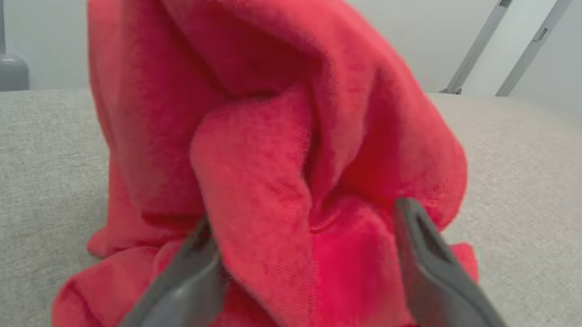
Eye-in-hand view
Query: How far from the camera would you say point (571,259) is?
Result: 25.0cm
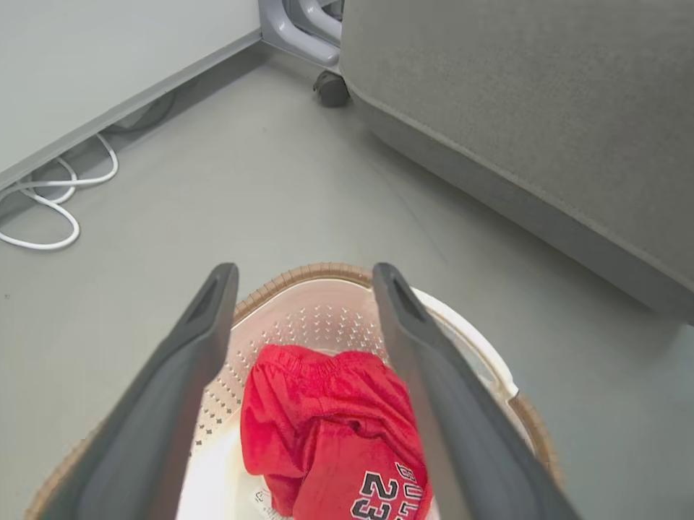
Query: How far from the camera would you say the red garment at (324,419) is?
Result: 26.8cm
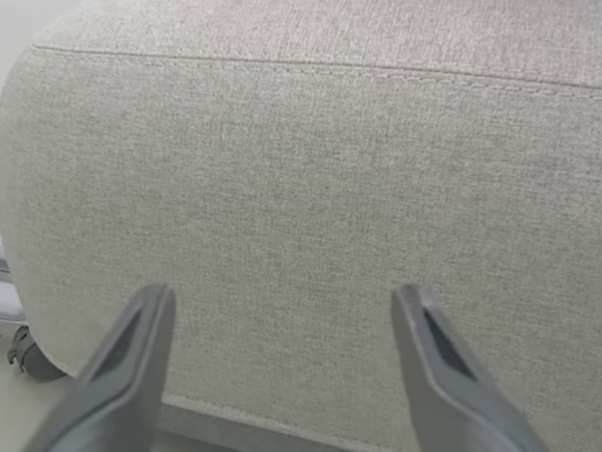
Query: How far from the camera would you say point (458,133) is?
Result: 23.6cm
